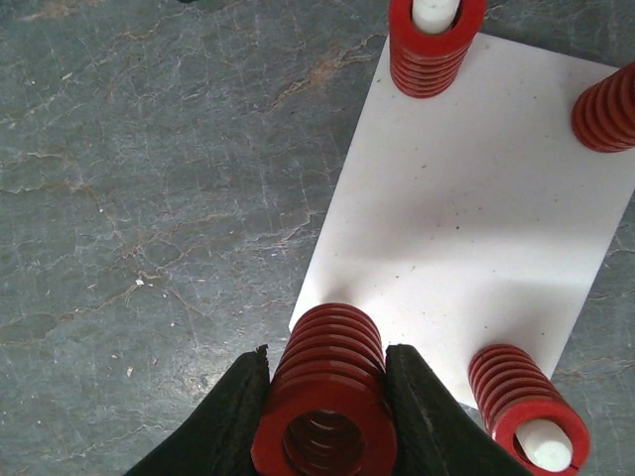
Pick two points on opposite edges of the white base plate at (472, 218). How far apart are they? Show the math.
Actual size ≈ 12.0 cm
Opposite edges: (343, 169), (602, 257)
Apparent size = √((602 − 343)² + (257 − 169)²) = 274 px
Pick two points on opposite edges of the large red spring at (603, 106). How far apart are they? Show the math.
Actual size ≈ 2.9 cm
Opposite edges: (603, 79), (603, 152)
Apparent size = 152 − 79 = 73 px
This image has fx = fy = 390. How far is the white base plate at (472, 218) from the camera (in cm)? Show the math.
Depth = focal length × actual size ÷ apparent size = 390 × 12.0 ÷ 274 = 17.1 cm
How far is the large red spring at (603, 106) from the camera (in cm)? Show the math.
Depth = focal length × actual size ÷ apparent size = 390 × 2.9 ÷ 73 = 15.5 cm
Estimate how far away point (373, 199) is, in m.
0.182
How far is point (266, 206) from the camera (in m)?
0.205
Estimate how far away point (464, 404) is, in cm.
18.4
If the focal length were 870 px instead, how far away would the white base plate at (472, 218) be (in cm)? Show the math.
Depth = focal length × actual size ÷ apparent size = 870 × 12.0 ÷ 274 = 38.1 cm
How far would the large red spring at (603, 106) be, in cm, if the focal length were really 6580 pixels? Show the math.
Depth = focal length × actual size ÷ apparent size = 6580 × 2.9 ÷ 73 = 261.4 cm
